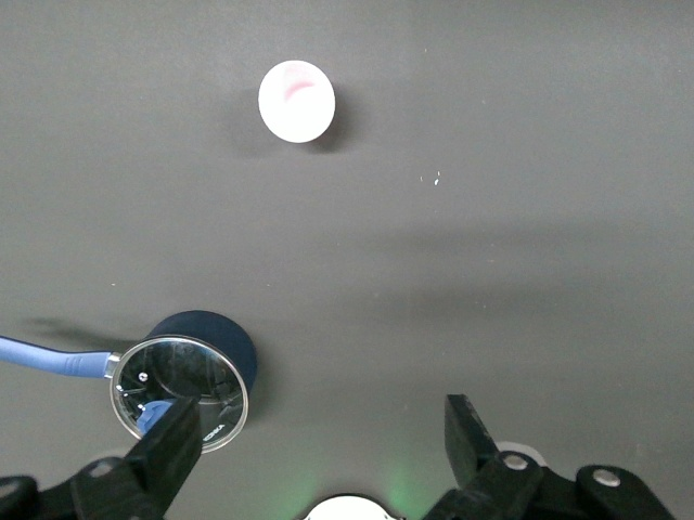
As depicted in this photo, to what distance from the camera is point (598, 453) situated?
0.64 m

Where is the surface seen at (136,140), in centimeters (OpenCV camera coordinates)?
(-25.9, -15.0, 50.3)

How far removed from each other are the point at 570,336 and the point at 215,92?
55.8cm

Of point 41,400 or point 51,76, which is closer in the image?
point 51,76

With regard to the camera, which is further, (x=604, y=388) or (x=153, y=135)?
(x=604, y=388)

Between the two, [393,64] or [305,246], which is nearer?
[393,64]

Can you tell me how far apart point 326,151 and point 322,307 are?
0.20 metres

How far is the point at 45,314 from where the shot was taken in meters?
0.58

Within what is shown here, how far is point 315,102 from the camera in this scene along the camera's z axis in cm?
43.1

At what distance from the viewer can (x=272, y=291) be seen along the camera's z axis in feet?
1.84

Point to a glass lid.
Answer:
(201, 374)

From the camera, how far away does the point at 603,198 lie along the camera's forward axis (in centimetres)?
51.7

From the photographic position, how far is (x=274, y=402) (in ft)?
2.02

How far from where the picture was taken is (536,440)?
0.63 metres

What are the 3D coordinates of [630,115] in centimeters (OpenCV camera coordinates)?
(32.7, -17.4, 48.6)

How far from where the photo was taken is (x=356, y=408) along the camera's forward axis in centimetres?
61.8

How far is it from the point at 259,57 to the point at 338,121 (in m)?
0.11

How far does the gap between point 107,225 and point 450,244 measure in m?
0.44
